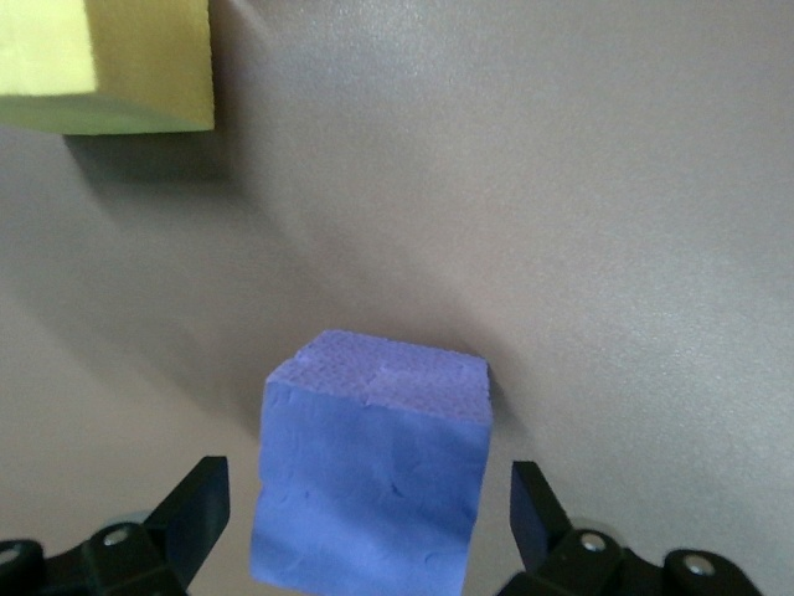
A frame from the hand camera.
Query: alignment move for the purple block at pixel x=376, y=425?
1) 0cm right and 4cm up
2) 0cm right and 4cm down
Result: 1
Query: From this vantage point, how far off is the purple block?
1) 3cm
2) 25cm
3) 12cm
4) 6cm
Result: 3
